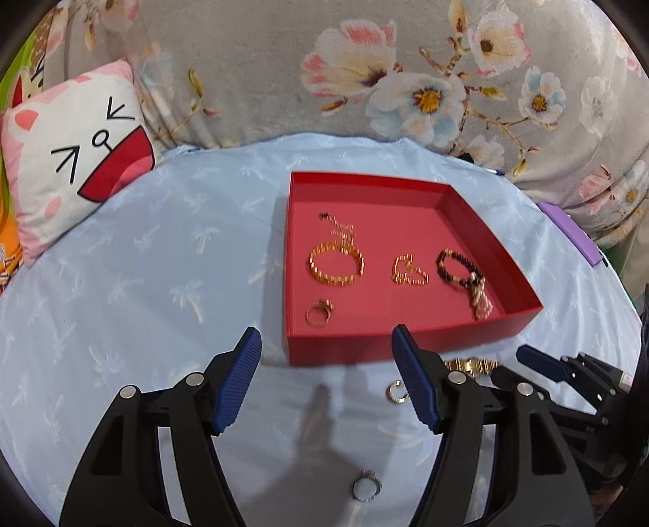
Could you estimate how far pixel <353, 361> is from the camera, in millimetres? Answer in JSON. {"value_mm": 178}
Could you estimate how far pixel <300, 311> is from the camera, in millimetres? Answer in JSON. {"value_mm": 215}
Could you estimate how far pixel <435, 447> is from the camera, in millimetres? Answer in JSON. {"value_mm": 131}
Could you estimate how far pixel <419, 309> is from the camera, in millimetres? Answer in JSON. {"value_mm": 229}
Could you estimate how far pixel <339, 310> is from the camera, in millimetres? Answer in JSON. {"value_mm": 220}
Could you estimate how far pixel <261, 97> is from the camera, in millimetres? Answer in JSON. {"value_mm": 410}
